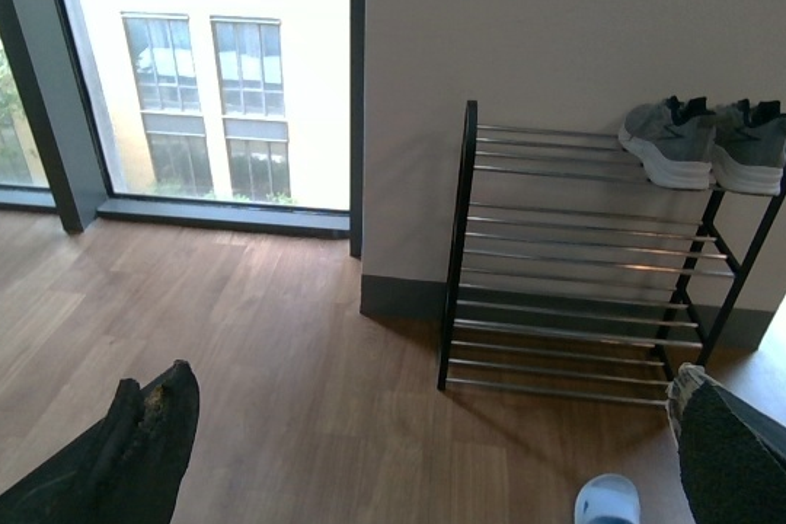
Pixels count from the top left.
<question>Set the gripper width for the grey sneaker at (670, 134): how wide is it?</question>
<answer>Somewhere near 133 mm.</answer>
